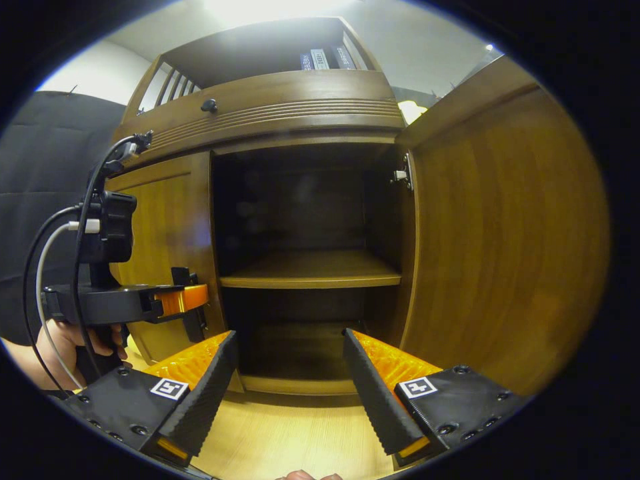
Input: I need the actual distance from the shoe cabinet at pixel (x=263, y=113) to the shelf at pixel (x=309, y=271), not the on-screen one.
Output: 272 mm
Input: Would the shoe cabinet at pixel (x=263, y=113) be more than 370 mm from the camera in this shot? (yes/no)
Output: no
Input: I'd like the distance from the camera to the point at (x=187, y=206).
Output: 252 mm
